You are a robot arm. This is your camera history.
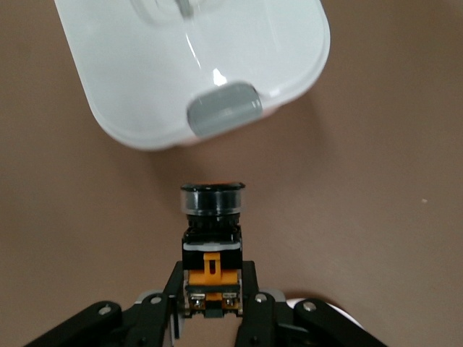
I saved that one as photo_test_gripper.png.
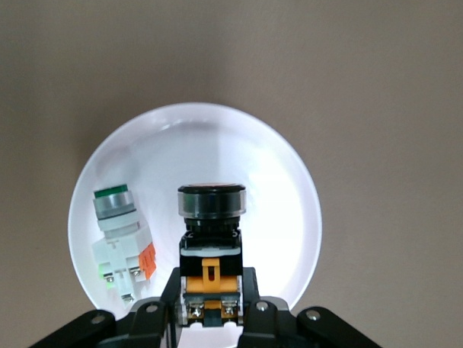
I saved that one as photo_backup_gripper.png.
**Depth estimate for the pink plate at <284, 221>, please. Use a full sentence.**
The distance from the camera to the pink plate at <284, 221> comes out to 9 in.

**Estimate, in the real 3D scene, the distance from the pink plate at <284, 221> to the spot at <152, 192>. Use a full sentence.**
Measured in 3D, the distance from the pink plate at <284, 221> to the spot at <152, 192> is 4 in.

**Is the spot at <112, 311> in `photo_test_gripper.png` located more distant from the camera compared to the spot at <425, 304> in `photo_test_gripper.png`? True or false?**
False.

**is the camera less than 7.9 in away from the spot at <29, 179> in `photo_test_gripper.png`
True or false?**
False.

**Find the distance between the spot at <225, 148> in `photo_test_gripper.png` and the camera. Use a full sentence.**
By my estimate, the spot at <225, 148> in `photo_test_gripper.png` is 16 in from the camera.

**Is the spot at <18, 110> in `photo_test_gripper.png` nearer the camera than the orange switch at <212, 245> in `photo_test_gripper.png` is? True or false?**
False.

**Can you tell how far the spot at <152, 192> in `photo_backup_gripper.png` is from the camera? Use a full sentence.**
The camera is separated from the spot at <152, 192> in `photo_backup_gripper.png` by 9 in.

